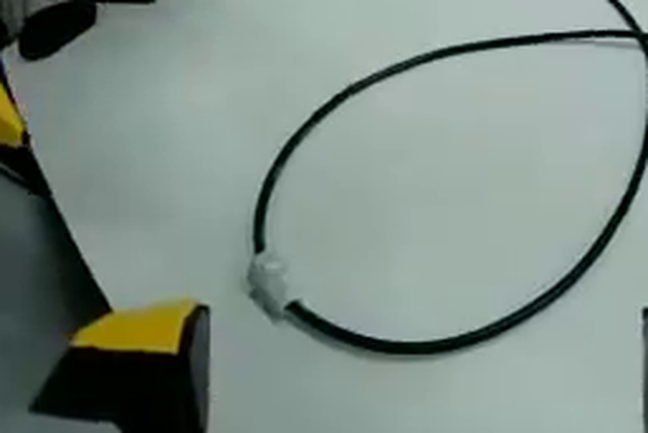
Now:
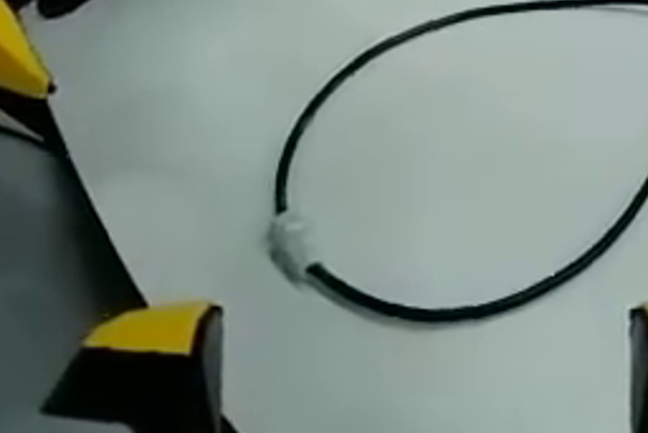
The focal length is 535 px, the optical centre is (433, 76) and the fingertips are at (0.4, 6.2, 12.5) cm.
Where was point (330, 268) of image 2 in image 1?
[309, 305]
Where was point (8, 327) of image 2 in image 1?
out of view
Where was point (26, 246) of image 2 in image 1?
[11, 288]
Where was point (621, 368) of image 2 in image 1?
[627, 372]
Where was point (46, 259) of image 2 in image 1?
[31, 302]
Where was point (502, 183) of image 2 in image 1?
[475, 217]
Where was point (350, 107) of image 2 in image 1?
[328, 147]
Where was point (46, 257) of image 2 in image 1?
[31, 299]
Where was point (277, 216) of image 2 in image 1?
[255, 256]
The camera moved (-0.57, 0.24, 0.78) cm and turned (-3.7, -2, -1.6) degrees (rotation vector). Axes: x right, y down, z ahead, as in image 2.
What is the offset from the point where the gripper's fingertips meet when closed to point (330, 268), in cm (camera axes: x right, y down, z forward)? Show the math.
Match in image 1: (309, 305)
Lens distortion: too large to triangulate
Estimated depth ≈ 24.9 cm
Right of the camera ≈ -5.1 cm
Down from the camera ≈ 9.5 cm
Offset = (right, down, depth) − fingertips = (-5.1, 9.5, 24.9) − (0.4, 6.2, 12.5) = (-5.5, 3.3, 12.4) cm
Between the fingers? no
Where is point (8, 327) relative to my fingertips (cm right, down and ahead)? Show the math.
Match in image 1: out of view, so can't triangulate
Estimated depth ≈ 16.6 cm
Right of the camera ≈ -19.5 cm
Down from the camera ≈ 11.6 cm
Offset = (right, down, depth) − fingertips = (-19.5, 11.6, 16.6) − (0.4, 6.2, 12.5) = (-19.9, 5.4, 4.1) cm
Between the fingers? no
